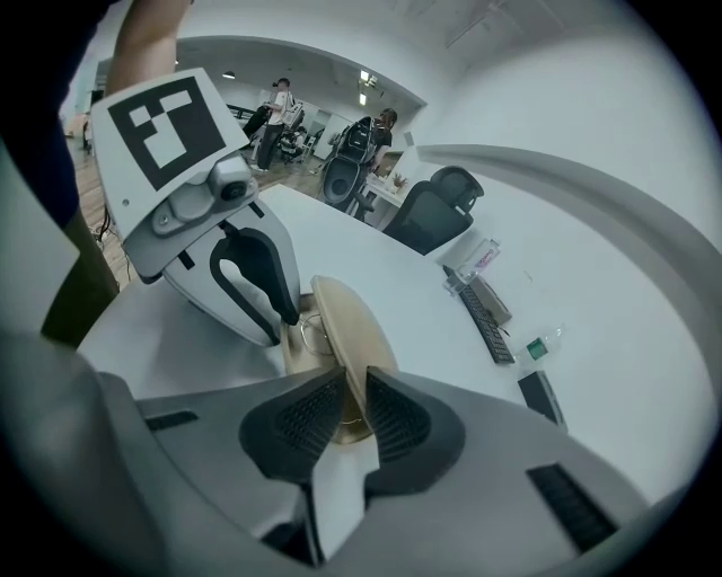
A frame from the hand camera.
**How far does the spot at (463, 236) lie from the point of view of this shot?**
98.3 cm

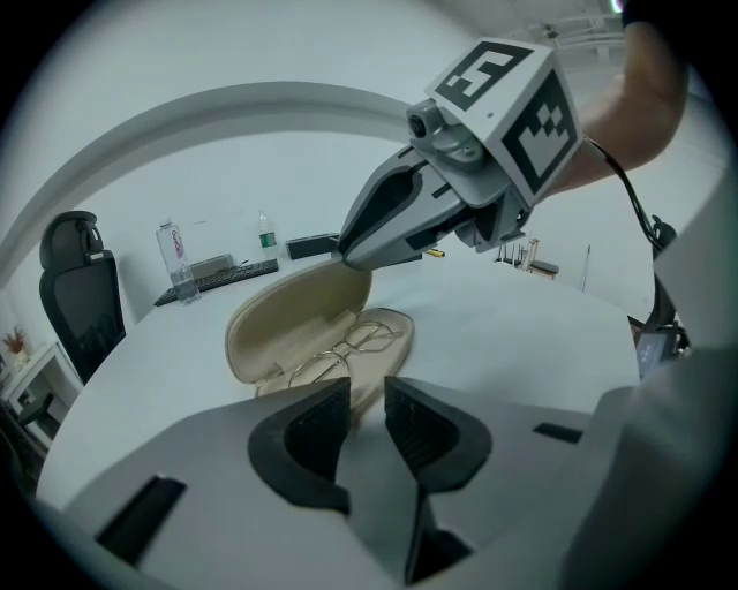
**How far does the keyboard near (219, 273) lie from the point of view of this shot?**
49.8 cm

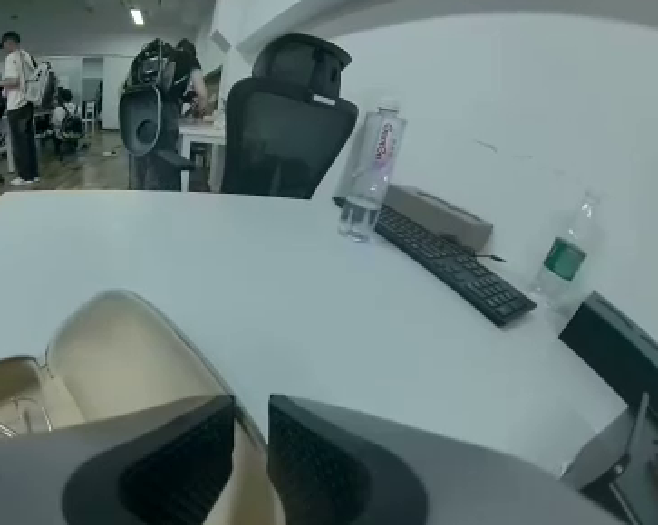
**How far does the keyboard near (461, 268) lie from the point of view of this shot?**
45.4 cm

